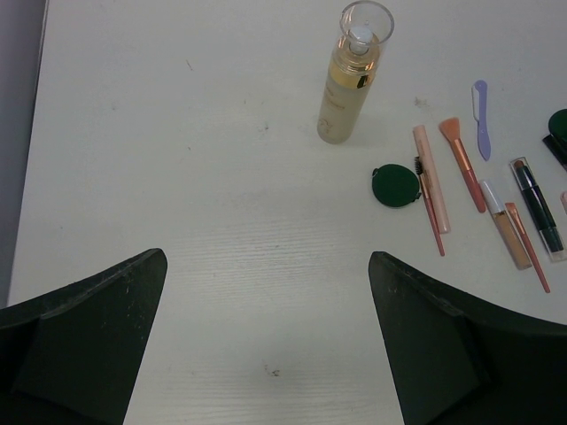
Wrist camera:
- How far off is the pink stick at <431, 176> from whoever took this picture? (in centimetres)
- about 39.3 cm
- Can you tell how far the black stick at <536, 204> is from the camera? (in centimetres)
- about 37.8 cm
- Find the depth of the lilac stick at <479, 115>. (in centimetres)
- about 41.7 cm
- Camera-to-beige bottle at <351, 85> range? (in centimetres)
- about 30.1 cm
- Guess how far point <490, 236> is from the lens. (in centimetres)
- about 38.1 cm
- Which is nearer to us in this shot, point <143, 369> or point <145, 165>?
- point <143, 369>
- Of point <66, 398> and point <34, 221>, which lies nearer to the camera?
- point <66, 398>
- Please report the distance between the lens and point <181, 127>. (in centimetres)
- about 41.8 cm
